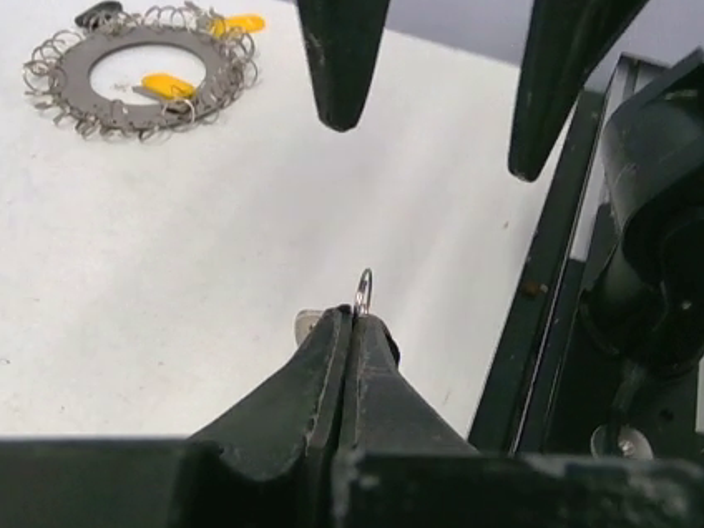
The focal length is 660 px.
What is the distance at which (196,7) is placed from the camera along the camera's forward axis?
0.567 m

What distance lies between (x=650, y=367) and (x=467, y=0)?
1.247 feet

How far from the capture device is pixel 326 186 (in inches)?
16.79

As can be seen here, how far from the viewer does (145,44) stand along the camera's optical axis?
52.3 centimetres

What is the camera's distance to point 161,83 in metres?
0.482

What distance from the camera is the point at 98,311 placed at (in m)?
0.349

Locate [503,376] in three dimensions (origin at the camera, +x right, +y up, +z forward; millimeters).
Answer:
(80, -59, 341)

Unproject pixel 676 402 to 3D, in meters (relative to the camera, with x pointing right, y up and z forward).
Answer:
(0.164, -0.070, 0.323)

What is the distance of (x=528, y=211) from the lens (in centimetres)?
42.4

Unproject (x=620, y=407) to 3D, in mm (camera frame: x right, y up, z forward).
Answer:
(132, -71, 317)

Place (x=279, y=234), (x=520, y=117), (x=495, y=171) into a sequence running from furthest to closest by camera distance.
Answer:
(x=495, y=171), (x=279, y=234), (x=520, y=117)

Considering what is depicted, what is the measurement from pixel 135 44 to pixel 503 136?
299 millimetres

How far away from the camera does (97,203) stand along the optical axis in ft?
1.319

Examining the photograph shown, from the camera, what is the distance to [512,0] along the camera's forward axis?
21.95 inches

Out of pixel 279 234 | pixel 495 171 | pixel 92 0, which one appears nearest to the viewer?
pixel 279 234

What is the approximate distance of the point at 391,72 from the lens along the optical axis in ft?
1.715

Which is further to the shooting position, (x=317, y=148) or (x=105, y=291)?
(x=317, y=148)

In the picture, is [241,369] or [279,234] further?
[279,234]

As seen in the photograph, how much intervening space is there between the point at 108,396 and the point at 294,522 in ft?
0.956

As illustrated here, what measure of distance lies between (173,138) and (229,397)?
0.207 metres

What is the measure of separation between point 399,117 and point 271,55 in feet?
0.407

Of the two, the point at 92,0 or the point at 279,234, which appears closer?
the point at 279,234

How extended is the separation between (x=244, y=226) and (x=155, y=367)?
0.106 meters
